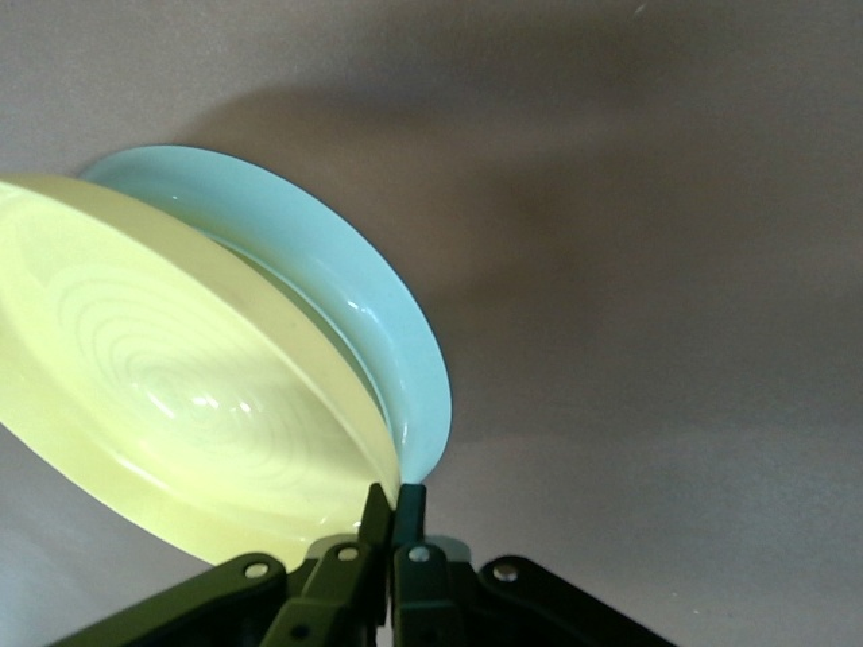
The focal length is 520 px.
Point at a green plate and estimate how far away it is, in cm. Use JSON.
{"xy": [371, 303], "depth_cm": 17.0}
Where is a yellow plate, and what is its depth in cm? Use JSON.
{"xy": [177, 405], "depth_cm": 18.1}
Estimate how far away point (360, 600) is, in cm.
10.3
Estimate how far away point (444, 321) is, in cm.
17.5
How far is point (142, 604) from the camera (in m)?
0.099
